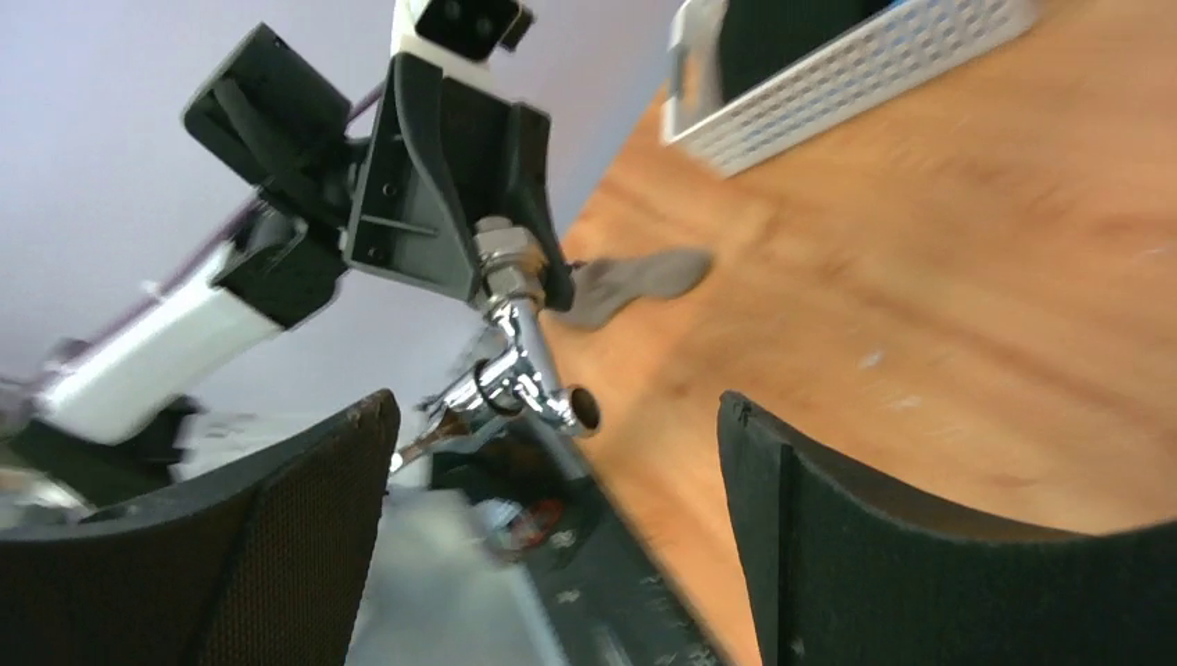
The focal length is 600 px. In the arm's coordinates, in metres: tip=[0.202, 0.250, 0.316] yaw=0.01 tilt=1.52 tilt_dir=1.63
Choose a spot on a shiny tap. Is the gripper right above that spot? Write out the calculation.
Shiny tap: pixel (536, 382)
Spot straight below the gripper: (956, 601)
Gap right in the image ≈ -0.048 m
Gap up in the image ≈ 0.041 m
Image right, in the arm's axes = (cos(yaw), sin(yaw)) = (cos(0.01), sin(0.01)) = (1.000, 0.010)
Image up, in the arm's axes = (-sin(yaw), cos(yaw)) = (-0.010, 1.000)
Move = gap right * image right + gap up * image up = -0.048 * (1.000, 0.010) + 0.041 * (-0.010, 1.000) = (-0.048, 0.041) m
Target = tip + move = (0.202, 0.250) + (-0.048, 0.041) = (0.154, 0.291) m
Length of the move = sqrt((-0.048)^2 + 0.041^2) = 0.063 m
Lined up (within 0.02 m)? 0.063 >= 0.02, so no
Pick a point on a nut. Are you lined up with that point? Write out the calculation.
Nut: pixel (507, 264)
Spot straight below the gripper: (956, 601)
Gap right in the image ≈ -0.049 m
Gap up in the image ≈ 0.089 m
Image right, in the arm's axes = (cos(yaw), sin(yaw)) = (cos(0.01), sin(0.01)) = (1.000, 0.010)
Image up, in the arm's axes = (-sin(yaw), cos(yaw)) = (-0.010, 1.000)
Move = gap right * image right + gap up * image up = -0.049 * (1.000, 0.010) + 0.089 * (-0.010, 1.000) = (-0.050, 0.089) m
Target = tip + move = (0.202, 0.250) + (-0.050, 0.089) = (0.152, 0.339) m
Length of the move = sqrt((-0.050)^2 + 0.089^2) = 0.102 m
Lined up (within 0.02 m)? 0.102 >= 0.02, so no
